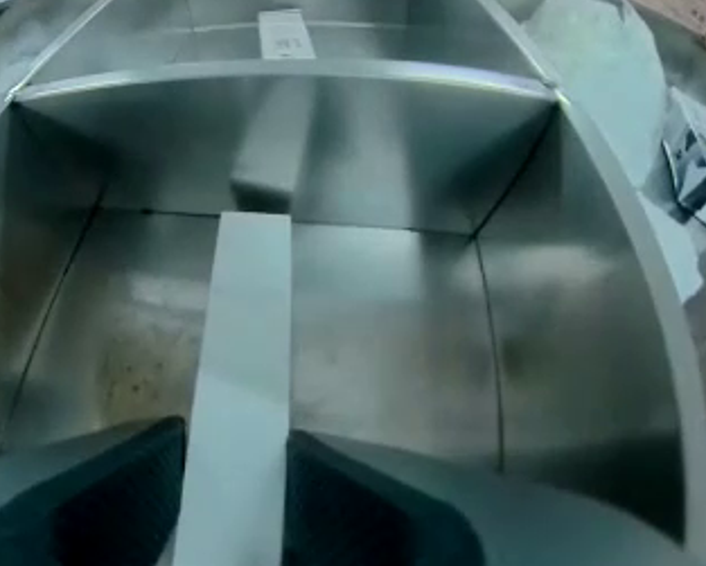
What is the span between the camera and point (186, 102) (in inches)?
3.76

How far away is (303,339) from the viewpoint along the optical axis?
134 millimetres

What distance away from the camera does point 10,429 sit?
0.091m

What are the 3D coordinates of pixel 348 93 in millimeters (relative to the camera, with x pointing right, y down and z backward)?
(1, -59, -100)

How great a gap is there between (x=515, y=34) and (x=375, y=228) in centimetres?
10.2

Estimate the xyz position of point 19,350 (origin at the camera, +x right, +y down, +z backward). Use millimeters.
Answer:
(-141, 35, -99)

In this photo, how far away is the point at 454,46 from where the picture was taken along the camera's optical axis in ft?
0.573

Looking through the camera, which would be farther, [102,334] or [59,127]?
[102,334]

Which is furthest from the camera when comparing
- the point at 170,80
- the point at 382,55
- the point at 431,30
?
the point at 382,55

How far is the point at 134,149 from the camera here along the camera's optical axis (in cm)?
11.1

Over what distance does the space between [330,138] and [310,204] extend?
0.118ft

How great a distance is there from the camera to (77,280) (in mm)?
126

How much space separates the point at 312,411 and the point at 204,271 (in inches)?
2.97

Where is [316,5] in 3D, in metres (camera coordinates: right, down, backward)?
(-0.014, -0.245, -0.249)

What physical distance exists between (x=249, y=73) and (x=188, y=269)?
0.089 metres

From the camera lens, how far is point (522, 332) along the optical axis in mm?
128

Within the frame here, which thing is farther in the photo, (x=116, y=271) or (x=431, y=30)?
(x=431, y=30)

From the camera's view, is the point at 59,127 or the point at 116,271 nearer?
the point at 59,127

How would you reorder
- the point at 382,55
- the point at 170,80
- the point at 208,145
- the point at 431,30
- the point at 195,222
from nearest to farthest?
1. the point at 170,80
2. the point at 208,145
3. the point at 195,222
4. the point at 431,30
5. the point at 382,55

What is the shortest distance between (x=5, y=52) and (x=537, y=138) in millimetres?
451

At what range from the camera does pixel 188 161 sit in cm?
11.9

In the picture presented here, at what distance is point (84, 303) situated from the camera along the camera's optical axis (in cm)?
12.2

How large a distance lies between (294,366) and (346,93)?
0.325 feet
